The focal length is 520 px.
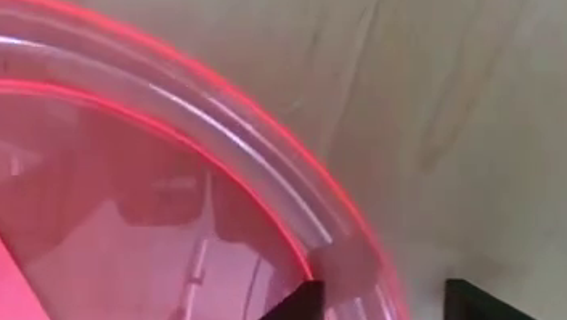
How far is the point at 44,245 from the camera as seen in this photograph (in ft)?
0.343

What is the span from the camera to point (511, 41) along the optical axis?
0.284ft

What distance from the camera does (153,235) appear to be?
0.101 metres

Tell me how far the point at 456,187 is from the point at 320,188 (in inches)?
1.02

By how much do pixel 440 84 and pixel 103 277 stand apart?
75 millimetres

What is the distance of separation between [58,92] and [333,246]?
0.055m

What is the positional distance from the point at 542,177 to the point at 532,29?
0.089 ft

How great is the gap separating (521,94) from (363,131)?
0.028 m

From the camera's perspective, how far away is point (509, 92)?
0.089 metres

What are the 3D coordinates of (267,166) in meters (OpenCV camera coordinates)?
(-0.003, 0.001, 0.094)

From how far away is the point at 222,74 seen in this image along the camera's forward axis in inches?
3.59

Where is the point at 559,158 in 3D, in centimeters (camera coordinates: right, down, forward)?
(5.1, 0.0, 9.2)

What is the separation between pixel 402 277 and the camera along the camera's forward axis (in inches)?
4.00

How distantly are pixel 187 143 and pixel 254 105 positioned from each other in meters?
0.014

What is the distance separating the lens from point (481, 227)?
0.321 feet

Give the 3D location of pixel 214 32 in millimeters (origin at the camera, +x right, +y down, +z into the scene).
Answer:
(-11, -21, 90)

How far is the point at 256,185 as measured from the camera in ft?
0.313

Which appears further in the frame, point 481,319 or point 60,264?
point 60,264

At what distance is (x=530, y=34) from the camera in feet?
0.282
